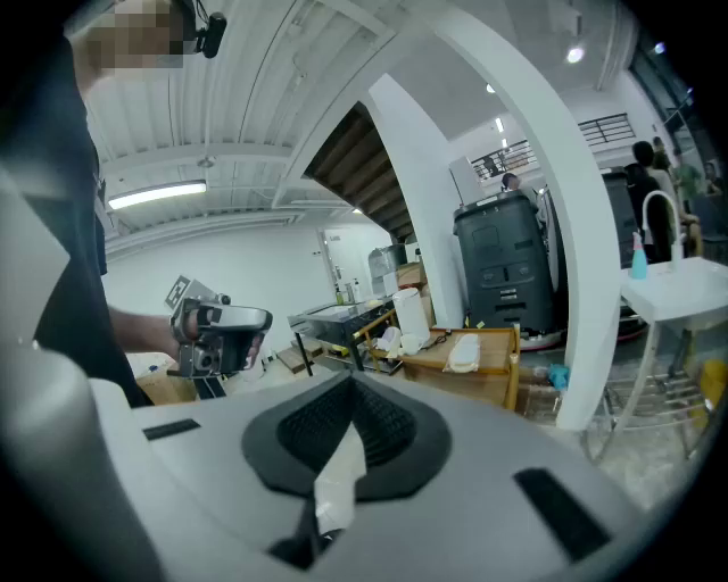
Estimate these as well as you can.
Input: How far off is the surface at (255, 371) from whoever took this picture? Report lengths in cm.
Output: I'd say 228.2 cm.
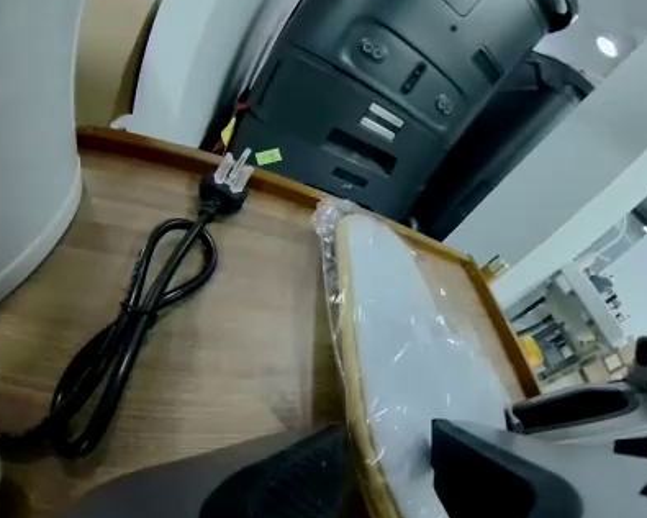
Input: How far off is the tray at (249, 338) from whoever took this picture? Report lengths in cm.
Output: I'd say 13.0 cm.
